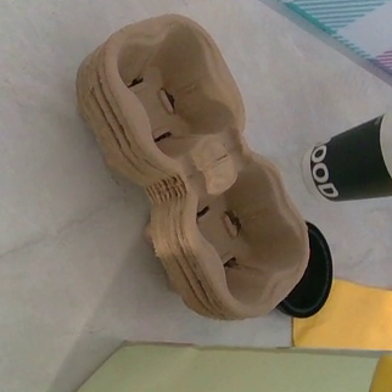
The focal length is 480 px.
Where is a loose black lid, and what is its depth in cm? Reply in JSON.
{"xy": [315, 274], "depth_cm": 45.5}
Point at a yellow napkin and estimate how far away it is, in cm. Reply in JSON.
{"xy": [353, 315], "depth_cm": 50.3}
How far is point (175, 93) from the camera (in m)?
0.36
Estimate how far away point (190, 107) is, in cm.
36.1
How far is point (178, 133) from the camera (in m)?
0.36
